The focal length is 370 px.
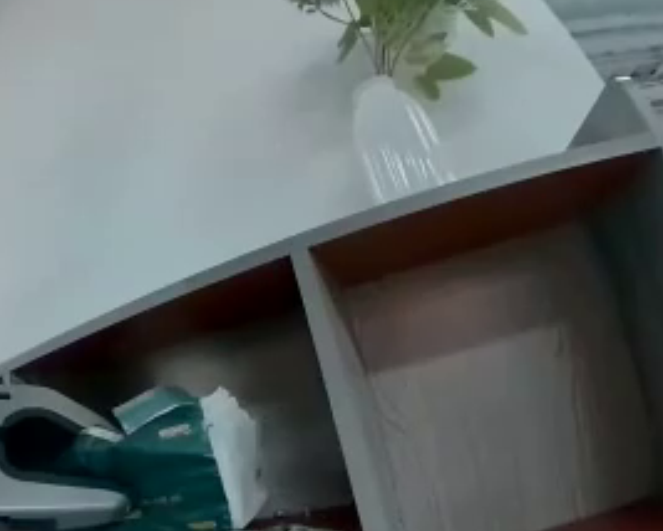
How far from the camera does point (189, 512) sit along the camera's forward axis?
18.6 cm

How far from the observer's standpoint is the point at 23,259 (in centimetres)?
48.1

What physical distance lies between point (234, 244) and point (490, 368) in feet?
0.936

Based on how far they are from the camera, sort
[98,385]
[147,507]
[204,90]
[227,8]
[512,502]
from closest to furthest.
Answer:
[147,507] < [512,502] < [98,385] < [204,90] < [227,8]

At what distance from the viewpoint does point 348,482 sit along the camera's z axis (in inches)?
12.35

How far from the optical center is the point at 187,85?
19.08 inches

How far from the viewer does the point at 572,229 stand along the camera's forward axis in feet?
1.095

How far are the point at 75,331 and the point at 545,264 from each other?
42.1 cm

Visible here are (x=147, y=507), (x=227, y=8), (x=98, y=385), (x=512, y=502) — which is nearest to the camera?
(x=147, y=507)

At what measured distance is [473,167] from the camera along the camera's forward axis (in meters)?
0.372

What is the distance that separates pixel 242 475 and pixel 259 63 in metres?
0.474

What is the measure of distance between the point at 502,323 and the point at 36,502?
1.243ft

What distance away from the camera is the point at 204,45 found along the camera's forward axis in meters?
0.500

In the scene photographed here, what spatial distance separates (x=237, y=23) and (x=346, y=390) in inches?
20.77

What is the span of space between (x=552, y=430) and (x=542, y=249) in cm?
16.5

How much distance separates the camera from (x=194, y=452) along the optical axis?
7.59 inches

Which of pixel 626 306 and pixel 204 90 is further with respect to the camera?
pixel 204 90

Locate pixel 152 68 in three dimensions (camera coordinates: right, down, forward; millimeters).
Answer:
(-256, -306, 513)

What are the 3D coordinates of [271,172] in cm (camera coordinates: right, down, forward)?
(-6.4, -10.4, 41.7)

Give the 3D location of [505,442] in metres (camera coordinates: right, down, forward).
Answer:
(0.159, 0.151, 0.296)

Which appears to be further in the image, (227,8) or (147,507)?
(227,8)

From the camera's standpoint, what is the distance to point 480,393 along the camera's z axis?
313 mm

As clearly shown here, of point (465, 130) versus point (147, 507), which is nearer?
point (147, 507)
